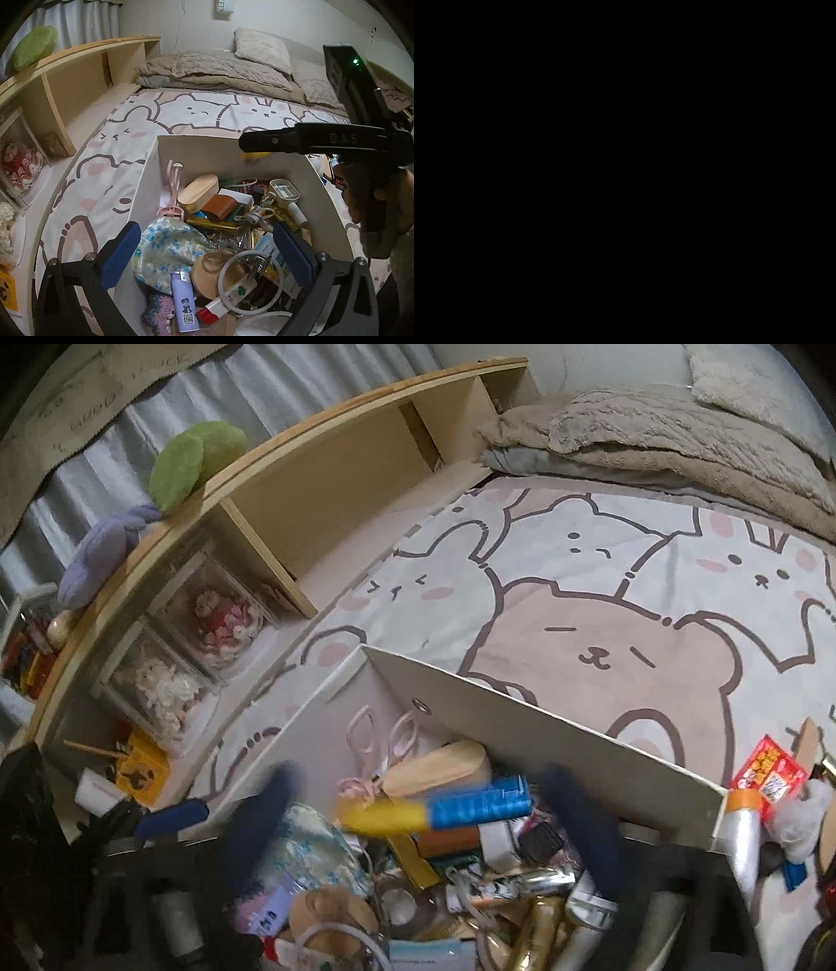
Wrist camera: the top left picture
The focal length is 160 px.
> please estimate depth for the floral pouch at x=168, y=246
16.9cm.
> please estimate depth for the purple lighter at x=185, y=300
13.7cm.
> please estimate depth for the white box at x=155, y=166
23.3cm.
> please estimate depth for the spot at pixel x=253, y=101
65.3cm.
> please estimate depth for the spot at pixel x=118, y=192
28.2cm.
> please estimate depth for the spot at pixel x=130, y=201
27.7cm.
